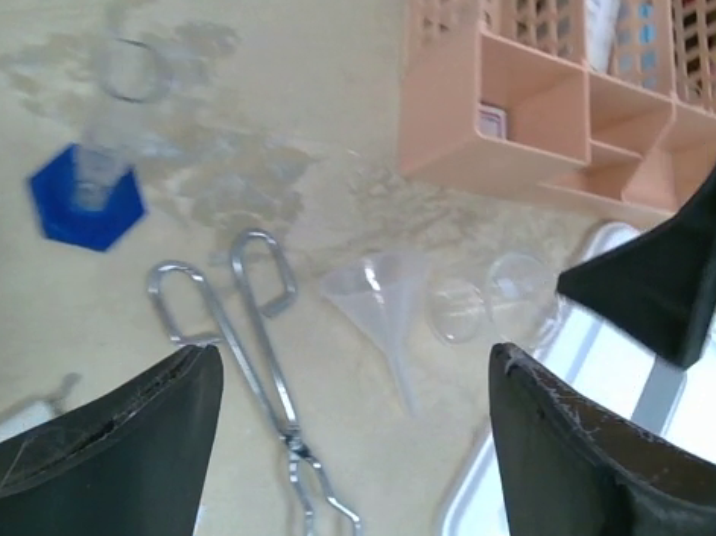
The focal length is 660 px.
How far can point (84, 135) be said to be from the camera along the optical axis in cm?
34.6

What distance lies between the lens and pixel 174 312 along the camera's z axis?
0.354 metres

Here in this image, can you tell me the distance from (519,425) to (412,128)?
324 mm

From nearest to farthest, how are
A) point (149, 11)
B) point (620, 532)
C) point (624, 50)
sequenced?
point (620, 532) < point (149, 11) < point (624, 50)

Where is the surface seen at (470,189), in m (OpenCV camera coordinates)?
(0.077, -0.054, 0.444)

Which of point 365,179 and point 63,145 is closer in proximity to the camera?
point 63,145

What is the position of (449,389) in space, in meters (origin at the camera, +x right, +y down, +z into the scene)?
(0.059, 0.078, 0.422)

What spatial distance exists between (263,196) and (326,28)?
0.123m

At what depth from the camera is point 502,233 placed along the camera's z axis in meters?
0.459

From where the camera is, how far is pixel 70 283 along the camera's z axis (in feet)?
1.096

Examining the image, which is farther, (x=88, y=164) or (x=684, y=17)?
(x=684, y=17)

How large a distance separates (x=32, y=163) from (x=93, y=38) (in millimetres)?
77

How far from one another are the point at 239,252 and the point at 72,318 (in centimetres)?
9.3

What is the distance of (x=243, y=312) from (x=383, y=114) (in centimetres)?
16.1

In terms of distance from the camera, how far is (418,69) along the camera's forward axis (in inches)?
16.42

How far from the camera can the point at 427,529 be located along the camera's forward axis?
40.2 centimetres

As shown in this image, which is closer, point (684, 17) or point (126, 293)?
point (126, 293)

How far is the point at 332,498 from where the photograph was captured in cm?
37.4

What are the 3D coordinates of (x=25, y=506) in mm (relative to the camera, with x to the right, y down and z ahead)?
(-34, 25, 69)

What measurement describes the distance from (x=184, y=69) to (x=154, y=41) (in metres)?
0.022

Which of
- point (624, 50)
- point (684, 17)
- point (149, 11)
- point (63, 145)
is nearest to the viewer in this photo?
point (63, 145)

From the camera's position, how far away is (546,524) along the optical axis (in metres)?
0.097

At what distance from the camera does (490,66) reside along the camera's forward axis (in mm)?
398
